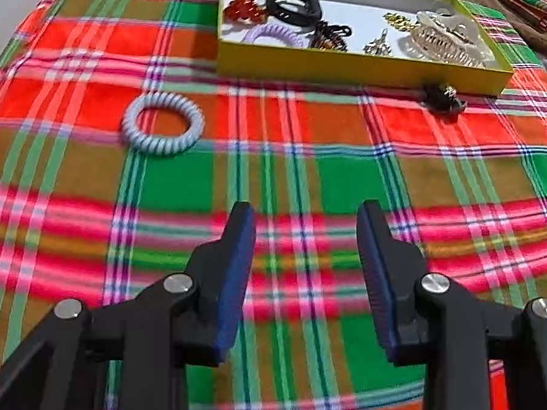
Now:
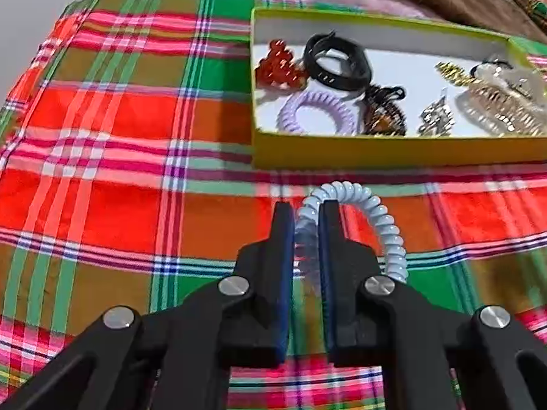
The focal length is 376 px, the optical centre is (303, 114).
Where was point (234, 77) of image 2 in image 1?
[207, 15]
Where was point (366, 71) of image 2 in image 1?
[318, 11]
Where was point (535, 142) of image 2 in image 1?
[463, 70]
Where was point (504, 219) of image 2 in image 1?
[434, 130]
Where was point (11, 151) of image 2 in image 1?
[20, 65]
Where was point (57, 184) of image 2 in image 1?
[57, 85]
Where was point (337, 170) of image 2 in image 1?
[285, 80]
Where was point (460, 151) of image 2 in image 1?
[392, 71]
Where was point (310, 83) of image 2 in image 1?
[270, 19]
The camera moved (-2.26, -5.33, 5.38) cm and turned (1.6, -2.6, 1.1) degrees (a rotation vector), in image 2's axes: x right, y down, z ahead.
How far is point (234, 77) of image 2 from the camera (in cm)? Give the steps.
In image 1: (207, 15)
Lens distortion: too large to triangulate
Depth: about 29.1 cm
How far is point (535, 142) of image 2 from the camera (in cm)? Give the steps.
In image 1: (463, 70)
Lens distortion: too large to triangulate
Depth: about 24.8 cm
